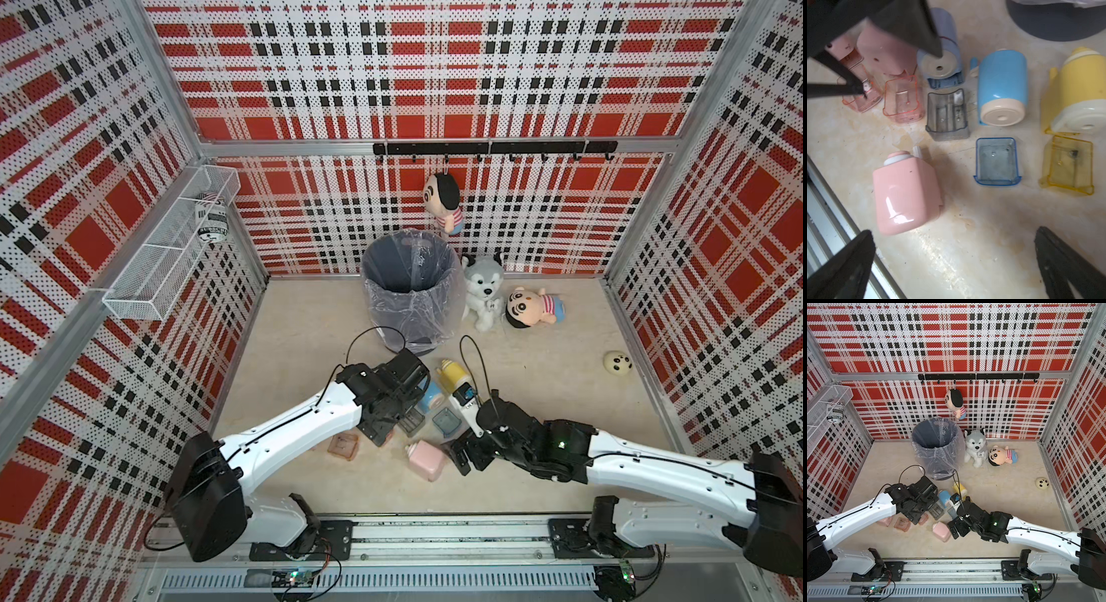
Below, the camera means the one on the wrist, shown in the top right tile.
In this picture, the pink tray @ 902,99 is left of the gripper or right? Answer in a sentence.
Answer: The lateral correction needed for the pink tray @ 902,99 is to the left.
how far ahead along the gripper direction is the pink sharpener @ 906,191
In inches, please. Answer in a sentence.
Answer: The approach-axis offset between the TCP and the pink sharpener @ 906,191 is 2.7 in.
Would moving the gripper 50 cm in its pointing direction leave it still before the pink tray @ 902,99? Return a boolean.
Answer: false
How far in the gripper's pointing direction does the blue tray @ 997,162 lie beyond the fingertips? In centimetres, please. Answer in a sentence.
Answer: Moving straight along its axis, the tool tip reaches the level of the blue tray @ 997,162 after 14.3 cm.
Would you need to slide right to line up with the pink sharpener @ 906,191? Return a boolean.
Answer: false
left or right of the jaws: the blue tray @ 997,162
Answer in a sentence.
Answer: Relative to the gripper, the blue tray @ 997,162 is on the right.
